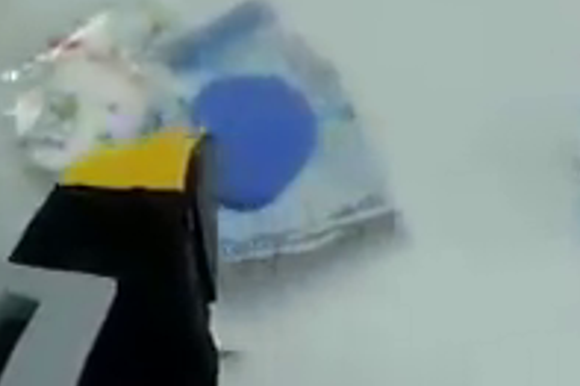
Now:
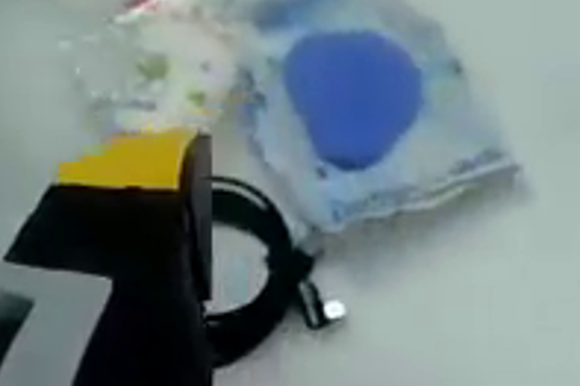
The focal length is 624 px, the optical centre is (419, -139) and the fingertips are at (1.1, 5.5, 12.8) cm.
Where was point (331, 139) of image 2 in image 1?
[227, 181]
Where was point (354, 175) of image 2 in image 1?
[247, 215]
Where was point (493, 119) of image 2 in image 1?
[380, 164]
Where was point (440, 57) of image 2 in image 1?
[335, 101]
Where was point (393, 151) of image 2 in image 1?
[283, 194]
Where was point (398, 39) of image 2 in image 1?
[299, 83]
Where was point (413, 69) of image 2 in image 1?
[310, 113]
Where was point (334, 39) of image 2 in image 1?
[239, 82]
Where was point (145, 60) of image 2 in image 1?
[58, 100]
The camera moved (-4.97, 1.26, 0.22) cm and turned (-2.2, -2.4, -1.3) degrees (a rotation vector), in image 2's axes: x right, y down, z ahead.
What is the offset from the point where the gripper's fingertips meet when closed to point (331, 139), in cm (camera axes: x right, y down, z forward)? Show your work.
In image 1: (227, 181)
Lens distortion: too large to triangulate
Estimated depth ≈ 31.2 cm
Right of the camera ≈ -4.8 cm
Down from the camera ≈ 15.1 cm
From the fingertips = (right, down, depth) − fingertips = (-4.8, 15.1, 31.2) − (1.1, 5.5, 12.8) = (-5.9, 9.6, 18.4) cm
Between the fingers? no
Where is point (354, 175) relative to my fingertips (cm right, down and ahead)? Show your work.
In image 1: (247, 215)
Lens distortion: too large to triangulate
Estimated depth ≈ 29.0 cm
Right of the camera ≈ -3.4 cm
Down from the camera ≈ 16.1 cm
From the fingertips = (right, down, depth) − fingertips = (-3.4, 16.1, 29.0) − (1.1, 5.5, 12.8) = (-4.5, 10.6, 16.2) cm
Between the fingers? no
